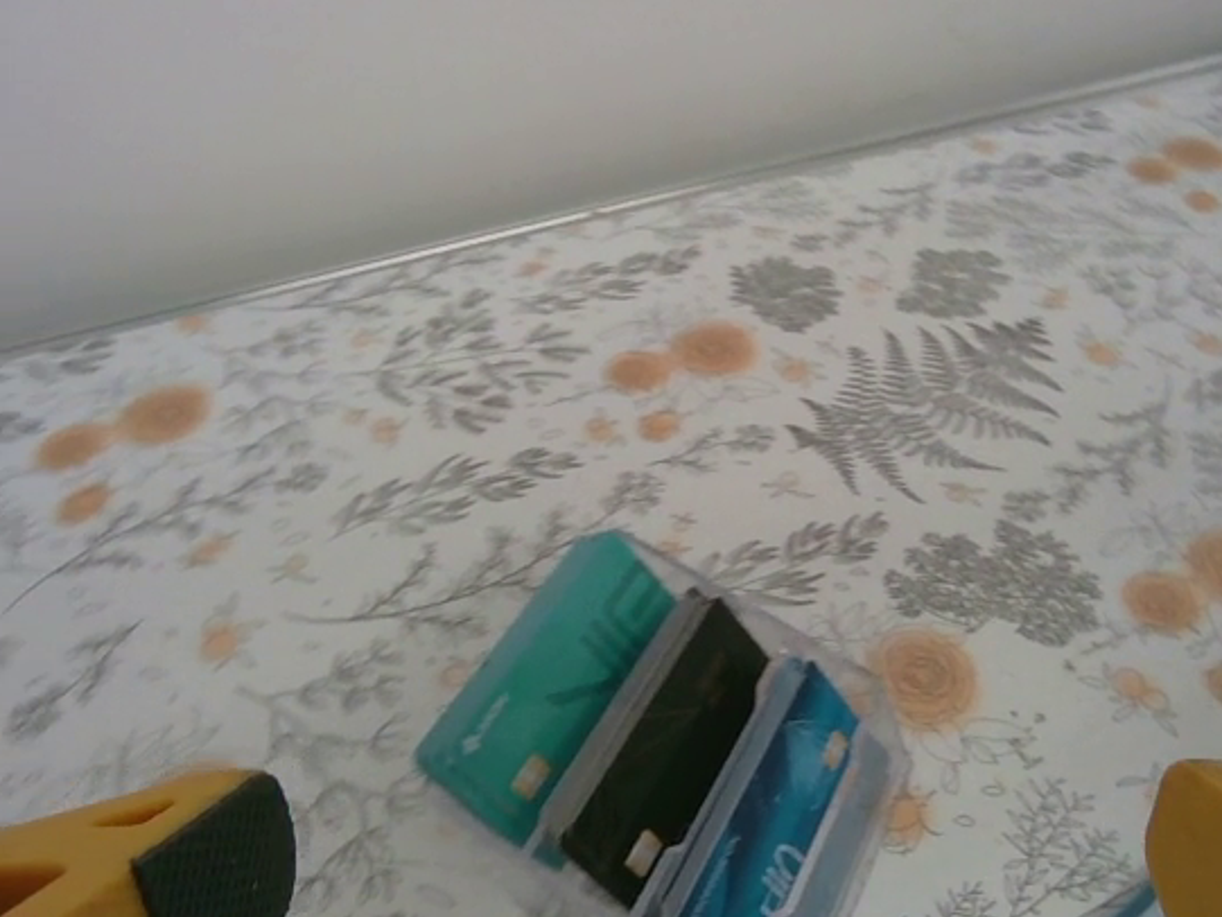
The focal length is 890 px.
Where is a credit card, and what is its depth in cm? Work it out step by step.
Location: (649, 796)
Opposite edges: (594, 879), (751, 636)
Size in the image = √((751 - 594)² + (879 - 636)²) = 289 px
Real size ≈ 8.7 cm
Distance from the camera = focal length · real size / size in the image = 890 · 8.7 / 289 = 26.8 cm
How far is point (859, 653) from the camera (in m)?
0.338
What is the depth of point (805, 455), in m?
0.402
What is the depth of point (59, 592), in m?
0.355
